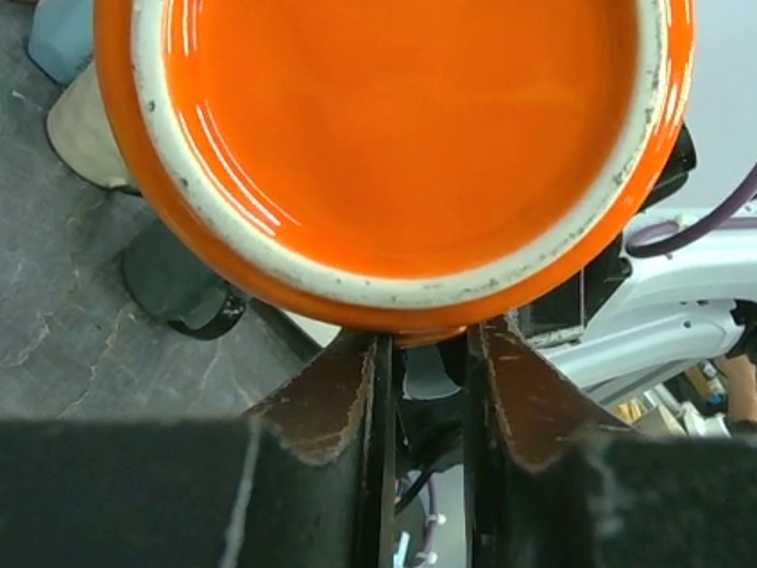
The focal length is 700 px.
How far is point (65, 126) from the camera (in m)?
0.492
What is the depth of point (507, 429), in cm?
7.3
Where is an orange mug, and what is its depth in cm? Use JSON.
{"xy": [398, 6], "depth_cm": 9.4}
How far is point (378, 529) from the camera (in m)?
0.079
